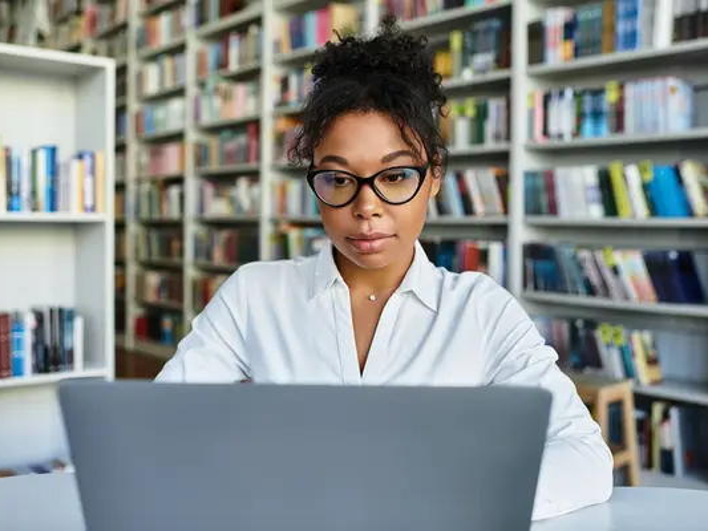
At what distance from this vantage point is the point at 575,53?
353 centimetres

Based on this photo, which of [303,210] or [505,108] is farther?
[303,210]

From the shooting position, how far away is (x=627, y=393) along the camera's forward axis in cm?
292

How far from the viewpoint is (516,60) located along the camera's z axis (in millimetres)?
3680

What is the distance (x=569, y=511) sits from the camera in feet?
2.69

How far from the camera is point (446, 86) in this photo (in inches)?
160

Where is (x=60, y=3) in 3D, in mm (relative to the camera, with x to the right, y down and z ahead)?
(-2830, -2530, 7762)

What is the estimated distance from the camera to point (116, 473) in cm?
51

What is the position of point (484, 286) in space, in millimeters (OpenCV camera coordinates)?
(202, 32, 1244)

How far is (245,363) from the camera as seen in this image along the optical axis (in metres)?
1.34

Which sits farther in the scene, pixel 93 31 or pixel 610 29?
pixel 93 31

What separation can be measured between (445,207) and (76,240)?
1.86 m

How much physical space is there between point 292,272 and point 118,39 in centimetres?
613

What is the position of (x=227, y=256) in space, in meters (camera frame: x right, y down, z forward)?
(-0.87, -0.06, 5.55)

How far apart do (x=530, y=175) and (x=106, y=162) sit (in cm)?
190

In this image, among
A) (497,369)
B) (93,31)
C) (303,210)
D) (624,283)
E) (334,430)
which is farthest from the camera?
(93,31)

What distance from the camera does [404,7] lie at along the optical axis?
426cm

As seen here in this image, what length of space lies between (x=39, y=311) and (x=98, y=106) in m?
0.73

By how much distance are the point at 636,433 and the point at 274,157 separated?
9.37 ft

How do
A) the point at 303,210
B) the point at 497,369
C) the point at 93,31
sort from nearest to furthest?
the point at 497,369 < the point at 303,210 < the point at 93,31

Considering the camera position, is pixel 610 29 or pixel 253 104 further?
pixel 253 104

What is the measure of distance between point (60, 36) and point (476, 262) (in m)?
5.69

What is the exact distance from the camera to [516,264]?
3707 millimetres
